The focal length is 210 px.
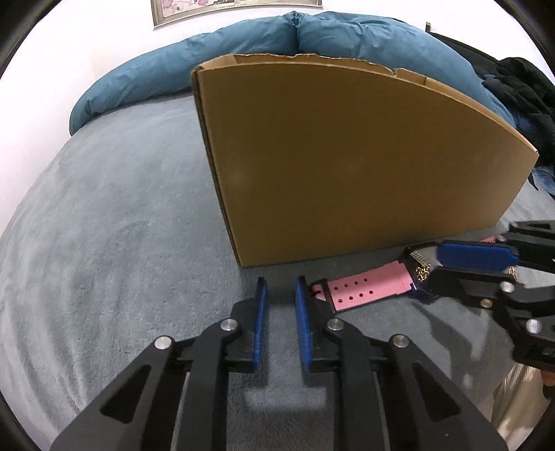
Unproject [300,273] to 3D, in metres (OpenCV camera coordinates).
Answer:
(0.013, 0.025, 0.124)

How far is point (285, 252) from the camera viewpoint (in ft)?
0.391

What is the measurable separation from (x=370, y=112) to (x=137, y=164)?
0.244 metres

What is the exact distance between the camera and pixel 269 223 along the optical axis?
0.101 metres

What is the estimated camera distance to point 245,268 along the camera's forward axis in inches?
4.85

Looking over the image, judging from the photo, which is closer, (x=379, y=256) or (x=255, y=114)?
(x=255, y=114)

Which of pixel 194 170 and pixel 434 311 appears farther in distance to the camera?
pixel 194 170

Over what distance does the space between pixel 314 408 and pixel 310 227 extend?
93 millimetres

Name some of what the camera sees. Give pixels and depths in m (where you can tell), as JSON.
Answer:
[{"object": "cardboard box", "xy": [347, 156], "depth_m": 0.078}, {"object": "pink-strapped watch", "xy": [368, 288], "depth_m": 0.113}, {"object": "bunched blue duvet", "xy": [312, 42]}]

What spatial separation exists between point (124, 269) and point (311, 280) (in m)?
0.120

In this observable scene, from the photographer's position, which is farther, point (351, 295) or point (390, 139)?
point (351, 295)

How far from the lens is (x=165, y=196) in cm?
15.8

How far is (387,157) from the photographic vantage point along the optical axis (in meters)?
0.080

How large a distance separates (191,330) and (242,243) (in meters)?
0.053

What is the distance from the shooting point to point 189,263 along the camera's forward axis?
4.72 inches

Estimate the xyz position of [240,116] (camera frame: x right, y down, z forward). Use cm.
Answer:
(-1.2, -3.8, 6.1)

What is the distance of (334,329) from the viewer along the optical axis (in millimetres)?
74

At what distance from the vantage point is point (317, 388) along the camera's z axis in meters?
0.083
